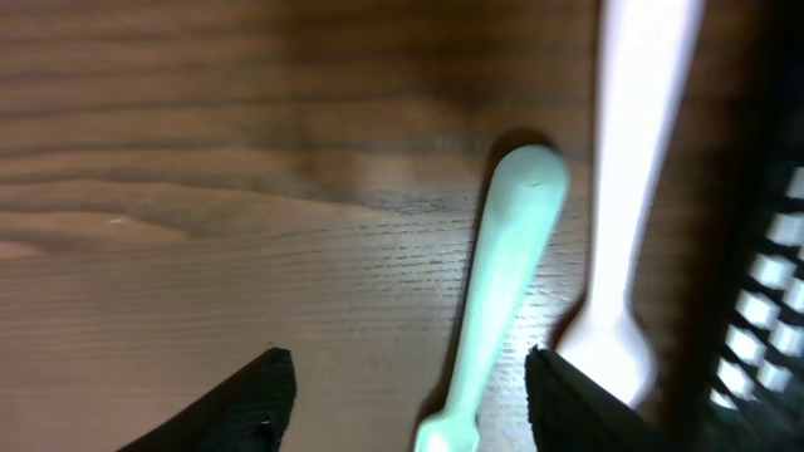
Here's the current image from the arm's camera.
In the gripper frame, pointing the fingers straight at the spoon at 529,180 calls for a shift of 4 cm to the right and 3 cm up.
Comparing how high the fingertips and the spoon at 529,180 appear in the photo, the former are lower.
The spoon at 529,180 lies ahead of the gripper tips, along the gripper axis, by 4 cm.
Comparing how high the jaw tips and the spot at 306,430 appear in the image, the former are higher.
